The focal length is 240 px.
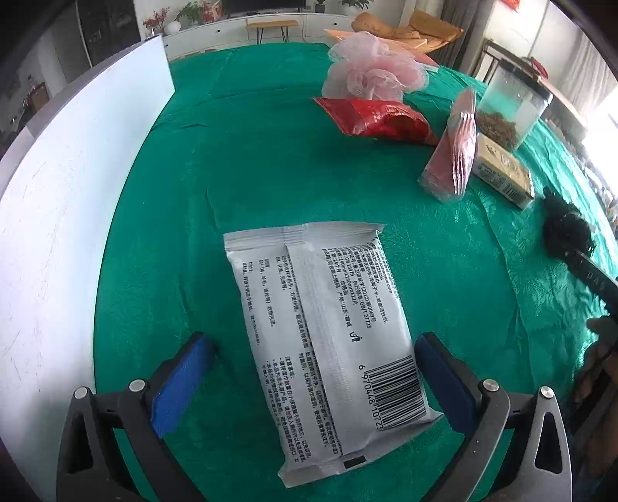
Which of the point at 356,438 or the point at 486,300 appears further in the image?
the point at 486,300

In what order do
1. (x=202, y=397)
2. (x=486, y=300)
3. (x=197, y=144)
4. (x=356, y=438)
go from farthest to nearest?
1. (x=197, y=144)
2. (x=486, y=300)
3. (x=202, y=397)
4. (x=356, y=438)

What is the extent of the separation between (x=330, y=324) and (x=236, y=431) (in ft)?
0.247

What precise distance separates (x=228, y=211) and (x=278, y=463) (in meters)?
0.151

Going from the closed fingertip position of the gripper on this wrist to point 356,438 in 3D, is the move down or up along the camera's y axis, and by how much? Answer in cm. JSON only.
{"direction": "down", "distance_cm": 3.7}

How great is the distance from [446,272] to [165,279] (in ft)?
0.572

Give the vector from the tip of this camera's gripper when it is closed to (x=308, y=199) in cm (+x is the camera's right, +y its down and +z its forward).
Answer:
(-0.2, -7.8, 2.0)

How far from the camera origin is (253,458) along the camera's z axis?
8.9cm

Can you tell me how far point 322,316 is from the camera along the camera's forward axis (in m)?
0.098

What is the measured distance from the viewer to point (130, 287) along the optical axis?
0.120m

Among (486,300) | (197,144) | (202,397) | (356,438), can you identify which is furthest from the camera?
(197,144)

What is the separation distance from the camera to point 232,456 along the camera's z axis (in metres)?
0.088

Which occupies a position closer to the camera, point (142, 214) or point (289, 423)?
point (289, 423)

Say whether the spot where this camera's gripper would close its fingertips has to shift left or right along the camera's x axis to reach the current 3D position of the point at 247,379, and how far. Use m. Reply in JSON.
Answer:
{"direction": "left", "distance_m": 0.032}

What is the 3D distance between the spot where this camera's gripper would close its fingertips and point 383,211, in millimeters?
87

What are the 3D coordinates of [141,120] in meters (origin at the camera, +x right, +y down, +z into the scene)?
(-0.171, -0.145, 0.160)

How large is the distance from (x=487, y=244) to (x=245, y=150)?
8.02 inches

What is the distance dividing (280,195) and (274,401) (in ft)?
0.395

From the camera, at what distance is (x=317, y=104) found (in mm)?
202

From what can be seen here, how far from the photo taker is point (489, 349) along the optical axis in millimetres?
115

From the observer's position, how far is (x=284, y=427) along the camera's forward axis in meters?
0.079

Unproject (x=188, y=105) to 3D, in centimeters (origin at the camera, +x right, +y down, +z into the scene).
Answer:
(-14.2, -18.4, 20.2)

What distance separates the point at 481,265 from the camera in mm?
138

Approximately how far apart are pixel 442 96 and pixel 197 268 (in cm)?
39.2

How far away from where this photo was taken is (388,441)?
0.078 meters

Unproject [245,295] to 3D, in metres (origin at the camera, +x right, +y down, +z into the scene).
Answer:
(-0.029, 0.014, 0.103)
